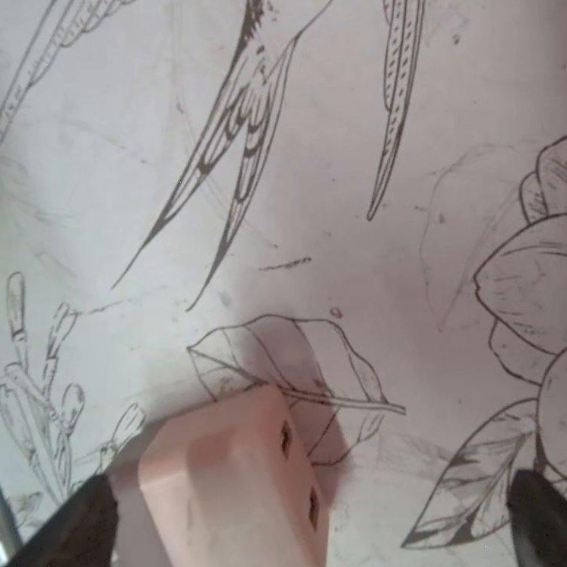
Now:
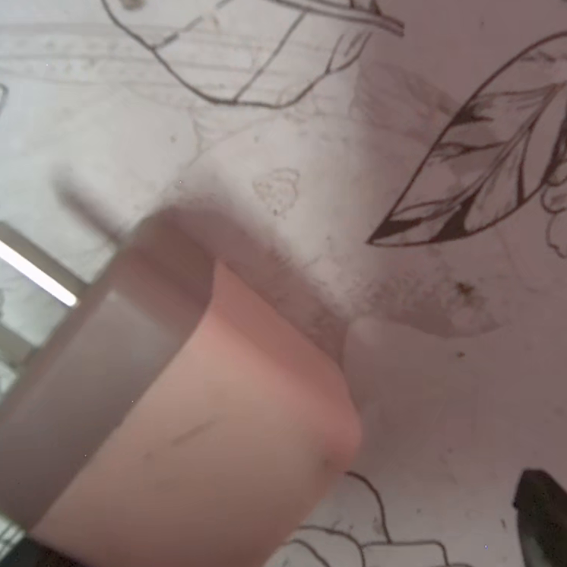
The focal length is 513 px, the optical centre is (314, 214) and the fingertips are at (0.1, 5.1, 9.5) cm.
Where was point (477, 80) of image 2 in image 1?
[463, 437]
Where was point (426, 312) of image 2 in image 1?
out of view
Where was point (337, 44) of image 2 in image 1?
[363, 424]
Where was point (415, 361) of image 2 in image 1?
out of view
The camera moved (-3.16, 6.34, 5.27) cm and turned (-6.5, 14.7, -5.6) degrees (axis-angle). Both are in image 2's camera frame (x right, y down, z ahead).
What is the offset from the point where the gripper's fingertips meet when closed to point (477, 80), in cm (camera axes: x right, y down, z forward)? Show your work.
Match in image 1: (463, 437)
Lens distortion: small, but non-square pixels can throw off triangulation
Depth ~ 9.3 cm
Right of the camera = (x - centre x) * depth / focal length = (477 - 314) * 9.3 / 513 = 3.0 cm
Down from the camera = (y - centre y) * depth / focal length = (80 - 214) * 9.3 / 513 = -2.4 cm
Offset = (right, down, depth) - fingertips = (3.0, -2.4, 9.3) - (0.1, 5.1, 9.5) = (2.9, -7.5, -0.2) cm
Between the fingers? no
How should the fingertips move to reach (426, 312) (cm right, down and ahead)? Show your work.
Match in image 1: out of view, so can't triangulate
Depth ~ 10.1 cm
Right of the camera = (x - centre x) * depth / focal length = (426 - 314) * 10.1 / 513 = 2.2 cm
Down from the camera = (y - centre y) * depth / focal length = (312 - 214) * 10.1 / 513 = 1.9 cm
Offset = (right, down, depth) - fingertips = (2.2, 1.9, 10.1) - (0.1, 5.1, 9.5) = (2.1, -3.2, 0.6) cm
Between the fingers? no
